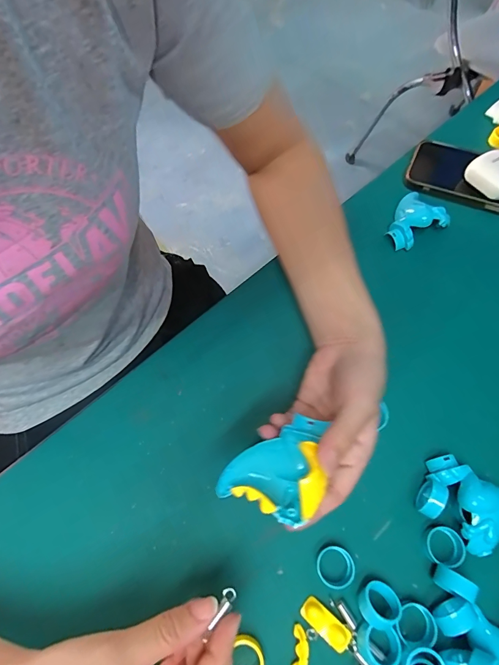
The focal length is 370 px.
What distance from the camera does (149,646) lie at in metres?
0.174

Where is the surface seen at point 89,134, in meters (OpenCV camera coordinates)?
(-0.086, -0.106, 0.201)

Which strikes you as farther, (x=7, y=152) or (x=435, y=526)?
(x=435, y=526)

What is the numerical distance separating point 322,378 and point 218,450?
0.100 m

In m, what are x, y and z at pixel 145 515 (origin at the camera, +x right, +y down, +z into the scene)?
(-0.078, 0.138, 0.265)

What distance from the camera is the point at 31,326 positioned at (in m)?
0.235

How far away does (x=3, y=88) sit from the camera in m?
0.162

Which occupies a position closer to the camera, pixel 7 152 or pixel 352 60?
pixel 7 152

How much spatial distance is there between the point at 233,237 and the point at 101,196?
119.6 centimetres

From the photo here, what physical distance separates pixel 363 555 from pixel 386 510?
0.037 metres

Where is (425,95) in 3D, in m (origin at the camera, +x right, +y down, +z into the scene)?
(0.711, -0.961, 1.580)

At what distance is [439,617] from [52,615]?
0.249 meters

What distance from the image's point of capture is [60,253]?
0.214 m

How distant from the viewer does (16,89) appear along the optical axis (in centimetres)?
16.5

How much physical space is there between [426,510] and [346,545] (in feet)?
0.202

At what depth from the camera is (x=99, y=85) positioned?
0.193 metres

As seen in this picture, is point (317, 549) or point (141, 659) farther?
point (317, 549)

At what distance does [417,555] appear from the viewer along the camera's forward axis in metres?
0.257

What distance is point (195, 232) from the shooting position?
4.490 ft

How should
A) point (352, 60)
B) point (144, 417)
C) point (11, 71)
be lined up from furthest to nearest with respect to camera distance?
point (352, 60)
point (144, 417)
point (11, 71)

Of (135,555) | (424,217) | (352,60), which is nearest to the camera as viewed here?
(135,555)

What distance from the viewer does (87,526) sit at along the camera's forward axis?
0.258 meters
